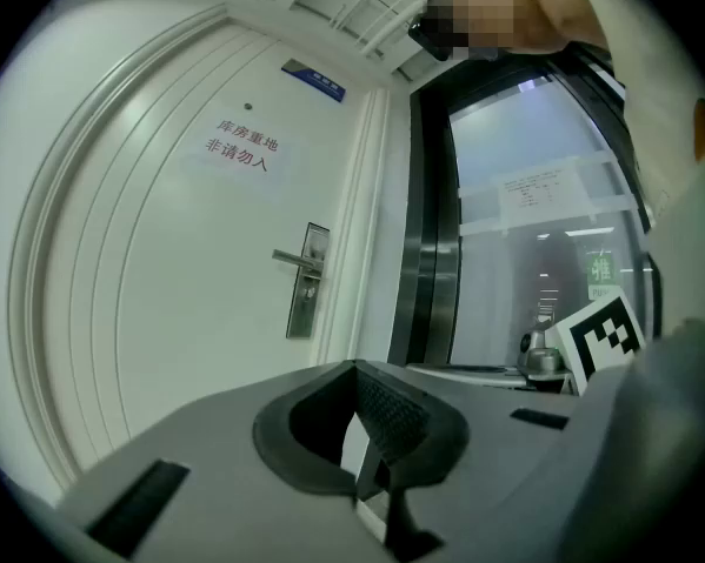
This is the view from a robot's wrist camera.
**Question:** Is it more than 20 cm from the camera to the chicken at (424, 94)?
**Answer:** I can't find the chicken in this picture.

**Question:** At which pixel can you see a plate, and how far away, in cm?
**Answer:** (308, 282), 49 cm

